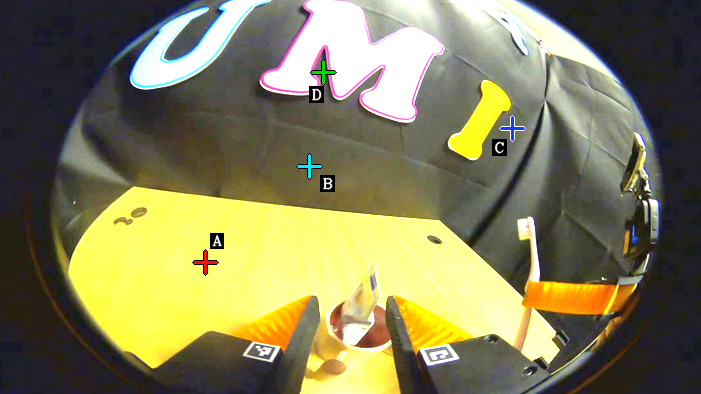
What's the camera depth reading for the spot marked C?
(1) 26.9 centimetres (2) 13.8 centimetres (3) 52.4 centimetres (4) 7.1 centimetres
(3)
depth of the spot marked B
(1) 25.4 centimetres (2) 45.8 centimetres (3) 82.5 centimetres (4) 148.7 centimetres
(2)
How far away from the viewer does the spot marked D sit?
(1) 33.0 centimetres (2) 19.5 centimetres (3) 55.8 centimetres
(1)
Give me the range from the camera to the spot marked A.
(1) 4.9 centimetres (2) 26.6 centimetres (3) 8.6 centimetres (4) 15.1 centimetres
(2)
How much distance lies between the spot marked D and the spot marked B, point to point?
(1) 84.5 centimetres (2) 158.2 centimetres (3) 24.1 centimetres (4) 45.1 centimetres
(3)
